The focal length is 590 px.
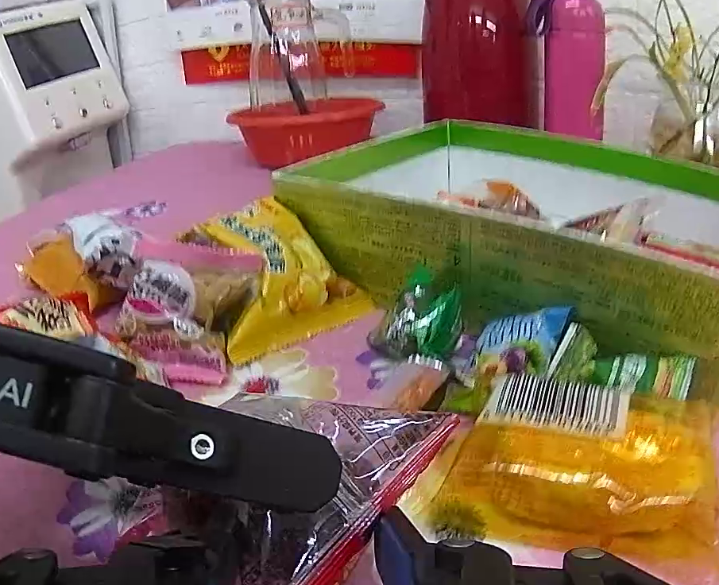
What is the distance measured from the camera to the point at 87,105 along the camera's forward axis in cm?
79.7

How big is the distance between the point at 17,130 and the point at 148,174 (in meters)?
0.212

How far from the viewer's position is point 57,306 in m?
0.271

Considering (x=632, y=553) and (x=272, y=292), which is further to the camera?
(x=272, y=292)

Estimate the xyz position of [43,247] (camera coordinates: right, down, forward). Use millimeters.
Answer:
(-212, -36, 360)

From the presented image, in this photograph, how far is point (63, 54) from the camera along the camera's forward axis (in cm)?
76.4

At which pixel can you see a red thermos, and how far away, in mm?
(474,21), 585 mm

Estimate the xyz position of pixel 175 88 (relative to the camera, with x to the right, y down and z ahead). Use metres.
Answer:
(-0.280, -0.326, 0.860)

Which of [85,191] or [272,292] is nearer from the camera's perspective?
[272,292]

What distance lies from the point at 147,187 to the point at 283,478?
2.005ft

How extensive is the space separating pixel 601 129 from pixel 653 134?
0.088 meters

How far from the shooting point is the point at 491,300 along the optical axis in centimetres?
29.0

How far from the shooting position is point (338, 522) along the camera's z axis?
122mm

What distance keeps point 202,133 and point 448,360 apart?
0.740 m

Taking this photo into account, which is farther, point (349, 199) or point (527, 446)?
point (349, 199)

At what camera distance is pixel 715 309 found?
213 millimetres

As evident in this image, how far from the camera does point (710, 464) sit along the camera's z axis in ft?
0.540

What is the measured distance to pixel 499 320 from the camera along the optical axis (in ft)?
0.871
